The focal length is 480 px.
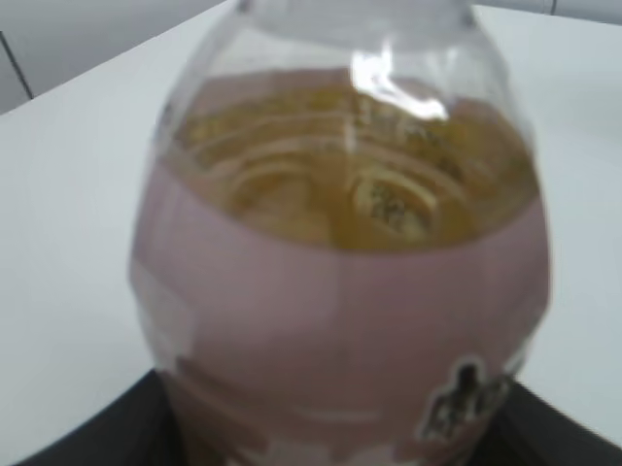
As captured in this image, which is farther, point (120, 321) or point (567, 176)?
point (567, 176)

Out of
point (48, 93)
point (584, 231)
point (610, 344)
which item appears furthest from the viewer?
point (48, 93)

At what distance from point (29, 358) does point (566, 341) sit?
0.239m

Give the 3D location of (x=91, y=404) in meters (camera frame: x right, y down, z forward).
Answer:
(-0.090, 0.077, 0.197)

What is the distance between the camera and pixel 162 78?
404 millimetres

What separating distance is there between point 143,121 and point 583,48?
1.260 feet

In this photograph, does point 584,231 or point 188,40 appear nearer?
point 584,231

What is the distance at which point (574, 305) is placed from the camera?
0.765 feet

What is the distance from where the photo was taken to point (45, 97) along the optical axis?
0.381 m

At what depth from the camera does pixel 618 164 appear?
316 millimetres

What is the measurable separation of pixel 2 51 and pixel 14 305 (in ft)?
1.086

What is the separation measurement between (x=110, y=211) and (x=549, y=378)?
0.801 feet

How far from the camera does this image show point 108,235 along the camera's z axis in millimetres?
269

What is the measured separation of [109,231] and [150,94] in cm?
15.7

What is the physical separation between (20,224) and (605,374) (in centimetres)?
30.6

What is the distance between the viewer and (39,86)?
0.491 m

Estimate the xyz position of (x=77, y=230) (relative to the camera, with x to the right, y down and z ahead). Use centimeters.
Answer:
(-13.2, 0.8, 27.2)

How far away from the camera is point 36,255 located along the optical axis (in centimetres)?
25.8

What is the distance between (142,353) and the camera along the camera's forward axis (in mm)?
215

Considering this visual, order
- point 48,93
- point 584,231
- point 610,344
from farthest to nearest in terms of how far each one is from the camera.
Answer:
point 48,93 > point 584,231 > point 610,344

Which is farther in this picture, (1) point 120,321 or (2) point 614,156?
(2) point 614,156

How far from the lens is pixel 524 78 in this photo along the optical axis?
1.286 ft

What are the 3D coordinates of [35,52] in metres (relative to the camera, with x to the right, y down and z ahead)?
(-0.272, -0.163, 0.477)
